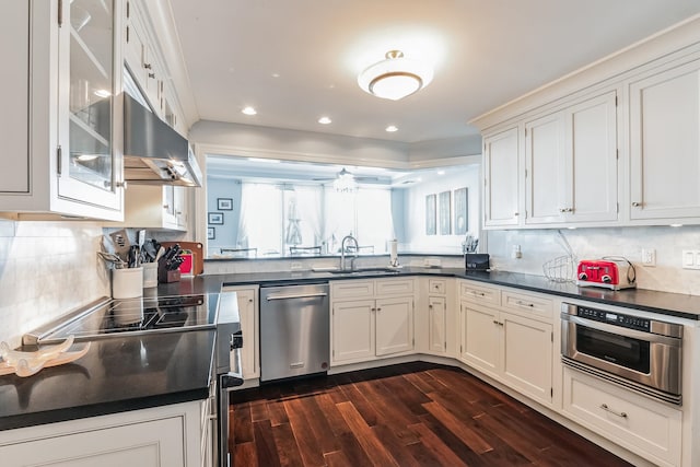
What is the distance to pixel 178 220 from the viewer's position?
2715 mm

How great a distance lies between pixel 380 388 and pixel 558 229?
79.2 inches

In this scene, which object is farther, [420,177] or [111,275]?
[420,177]

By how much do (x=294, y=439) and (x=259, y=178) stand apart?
16.1 feet

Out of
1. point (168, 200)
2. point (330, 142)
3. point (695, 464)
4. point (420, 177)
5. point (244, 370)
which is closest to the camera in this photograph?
point (695, 464)

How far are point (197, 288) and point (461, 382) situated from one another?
232 centimetres

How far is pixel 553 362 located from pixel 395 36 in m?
2.30

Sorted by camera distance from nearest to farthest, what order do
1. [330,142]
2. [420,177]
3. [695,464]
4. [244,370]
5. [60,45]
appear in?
1. [60,45]
2. [695,464]
3. [244,370]
4. [330,142]
5. [420,177]

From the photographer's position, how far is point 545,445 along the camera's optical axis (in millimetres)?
2061

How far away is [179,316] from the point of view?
157cm

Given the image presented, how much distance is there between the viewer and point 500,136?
308 centimetres

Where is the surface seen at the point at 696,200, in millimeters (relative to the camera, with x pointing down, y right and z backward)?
(-177, 1872, -1831)

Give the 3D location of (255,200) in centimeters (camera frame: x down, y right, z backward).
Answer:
(-61, -177, -634)

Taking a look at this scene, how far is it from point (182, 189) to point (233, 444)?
6.63 feet

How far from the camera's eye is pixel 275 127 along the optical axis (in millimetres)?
3451

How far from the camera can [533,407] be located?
2.49 m

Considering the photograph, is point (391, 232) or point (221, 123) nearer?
point (221, 123)

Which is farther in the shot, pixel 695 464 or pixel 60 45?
pixel 695 464

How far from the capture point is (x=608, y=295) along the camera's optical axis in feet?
6.75

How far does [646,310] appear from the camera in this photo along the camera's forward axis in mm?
1761

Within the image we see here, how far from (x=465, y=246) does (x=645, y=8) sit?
8.38 feet

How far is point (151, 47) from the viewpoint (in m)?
1.75

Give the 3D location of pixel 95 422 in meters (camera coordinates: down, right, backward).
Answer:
(0.43, -0.58, -0.77)
